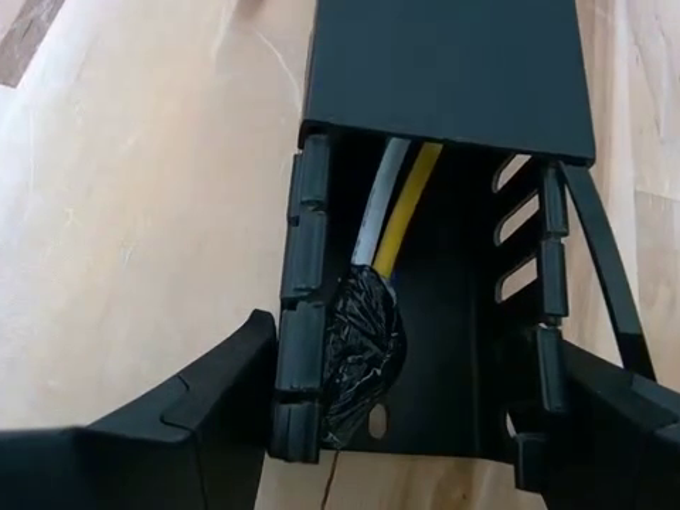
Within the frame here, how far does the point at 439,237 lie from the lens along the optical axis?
12.6cm

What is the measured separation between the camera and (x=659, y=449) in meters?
0.055

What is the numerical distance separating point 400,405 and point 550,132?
0.238 feet

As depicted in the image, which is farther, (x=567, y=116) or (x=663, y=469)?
(x=567, y=116)

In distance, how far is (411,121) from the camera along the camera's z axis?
0.086 metres

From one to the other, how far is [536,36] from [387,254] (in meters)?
0.055

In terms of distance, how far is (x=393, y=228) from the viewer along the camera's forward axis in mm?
103

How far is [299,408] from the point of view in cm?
7.2

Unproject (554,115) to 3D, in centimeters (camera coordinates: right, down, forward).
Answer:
(4.2, -2.7, 8.9)

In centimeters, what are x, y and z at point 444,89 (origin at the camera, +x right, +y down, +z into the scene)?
(2.0, -3.2, 8.9)

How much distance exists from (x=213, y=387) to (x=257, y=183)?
8.3 centimetres

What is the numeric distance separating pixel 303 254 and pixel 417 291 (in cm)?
5.3

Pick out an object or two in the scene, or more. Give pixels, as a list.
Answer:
- cables [383,199]

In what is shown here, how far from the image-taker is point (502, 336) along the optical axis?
102mm

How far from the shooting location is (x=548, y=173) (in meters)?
0.090

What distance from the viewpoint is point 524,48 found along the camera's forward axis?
9.3cm

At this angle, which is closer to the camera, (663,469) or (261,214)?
(663,469)

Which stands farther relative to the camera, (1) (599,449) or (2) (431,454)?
(2) (431,454)
